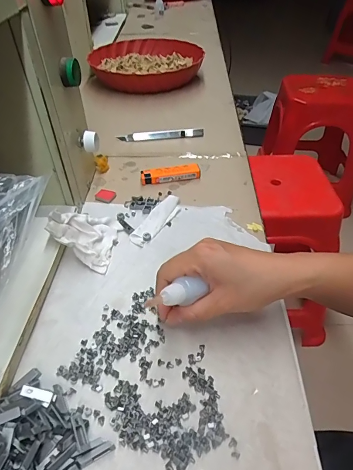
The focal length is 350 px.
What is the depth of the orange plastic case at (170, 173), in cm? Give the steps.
Endpoints: (140, 178), (200, 170)
Actual size ≈ 8.3 cm
Size in the image = √((200 − 140)² + (178 − 170)²) = 61 px
Distance = focal length × actual size ÷ size in the image = 350 × 8.3 ÷ 61 = 47.6 cm
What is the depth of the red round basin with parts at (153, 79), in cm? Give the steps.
Endpoints: (87, 59), (203, 59)
Actual size ≈ 25.3 cm
Size in the image = 203 − 87 = 116 px
Distance = focal length × actual size ÷ size in the image = 350 × 25.3 ÷ 116 = 76.3 cm
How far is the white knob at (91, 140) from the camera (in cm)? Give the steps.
Endpoints: (90, 130), (90, 153)
Actual size ≈ 2.7 cm
Size in the image = 153 − 130 = 23 px
Distance = focal length × actual size ÷ size in the image = 350 × 2.7 ÷ 23 = 41.1 cm
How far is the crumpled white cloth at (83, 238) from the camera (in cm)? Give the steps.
Endpoints: (48, 218), (117, 242)
Actual size ≈ 7.8 cm
Size in the image = √((117 − 48)² + (242 − 218)²) = 73 px
Distance = focal length × actual size ÷ size in the image = 350 × 7.8 ÷ 73 = 37.4 cm
